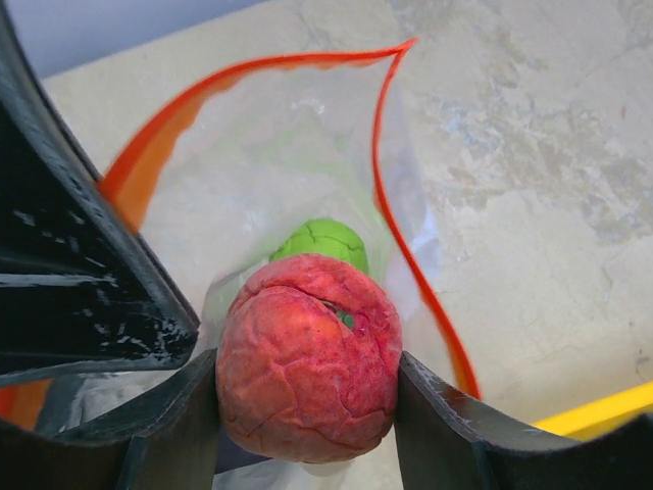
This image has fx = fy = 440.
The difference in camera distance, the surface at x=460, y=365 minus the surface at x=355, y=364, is 22 cm.
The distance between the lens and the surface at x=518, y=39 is 46 cm.
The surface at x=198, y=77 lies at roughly 44 cm from the camera.
